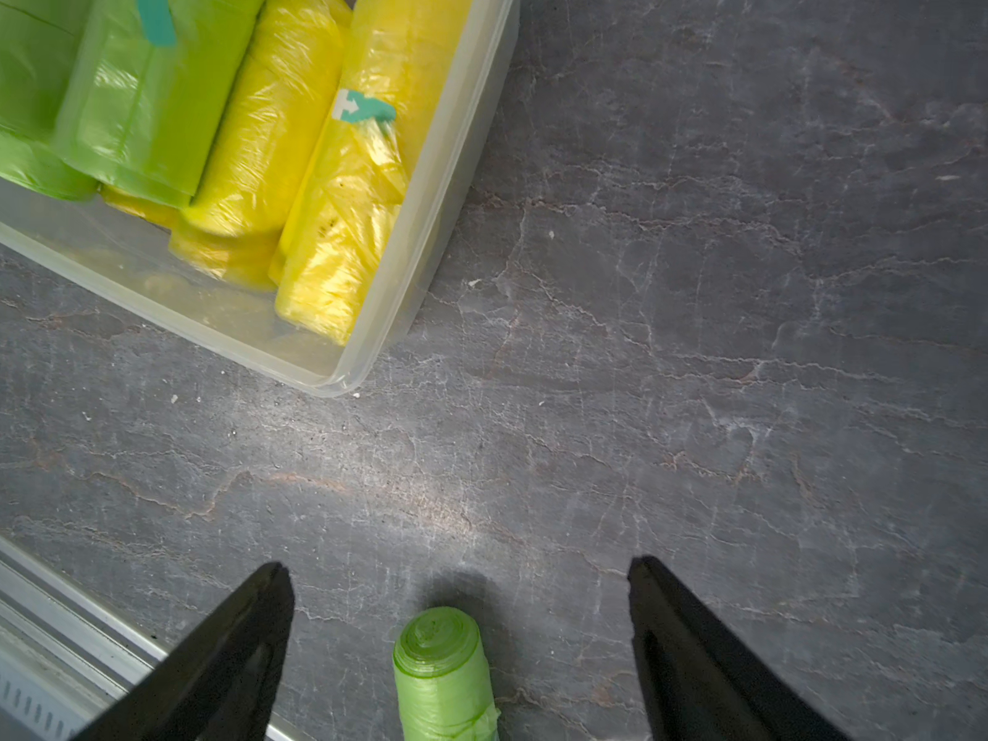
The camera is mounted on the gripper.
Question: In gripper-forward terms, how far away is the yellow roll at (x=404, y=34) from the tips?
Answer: The yellow roll at (x=404, y=34): 10.9 cm.

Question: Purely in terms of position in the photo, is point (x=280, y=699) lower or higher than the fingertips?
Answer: In the photo, point (x=280, y=699) appears lower than the fingertips.

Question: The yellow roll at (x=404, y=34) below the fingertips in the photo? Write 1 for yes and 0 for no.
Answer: 0.

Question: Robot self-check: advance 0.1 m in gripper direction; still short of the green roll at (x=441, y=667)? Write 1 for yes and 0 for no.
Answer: 0

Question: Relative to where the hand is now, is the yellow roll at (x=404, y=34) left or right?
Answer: Left, as far as I can tell.

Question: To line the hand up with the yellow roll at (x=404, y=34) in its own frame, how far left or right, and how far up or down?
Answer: Go 1.9 cm left and 11.7 cm up.

